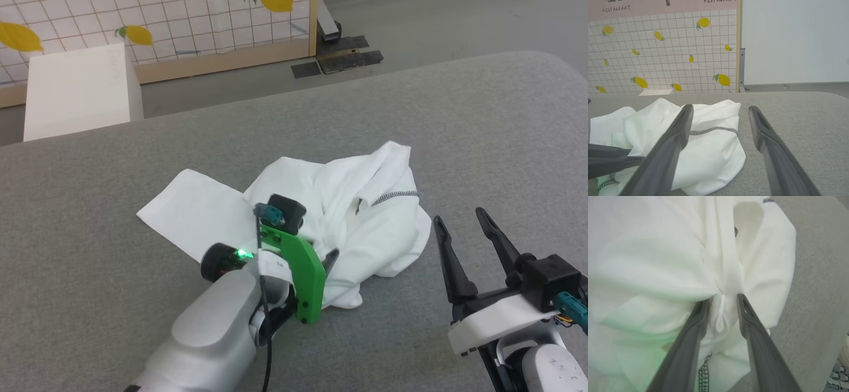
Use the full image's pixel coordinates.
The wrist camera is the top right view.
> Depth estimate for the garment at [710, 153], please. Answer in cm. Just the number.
21
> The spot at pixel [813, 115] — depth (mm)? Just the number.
342
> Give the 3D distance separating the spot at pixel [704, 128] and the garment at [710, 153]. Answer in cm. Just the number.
5
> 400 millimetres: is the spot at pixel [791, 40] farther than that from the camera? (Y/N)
Y
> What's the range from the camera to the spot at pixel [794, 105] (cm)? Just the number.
38
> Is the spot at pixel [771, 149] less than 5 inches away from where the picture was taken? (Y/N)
Y
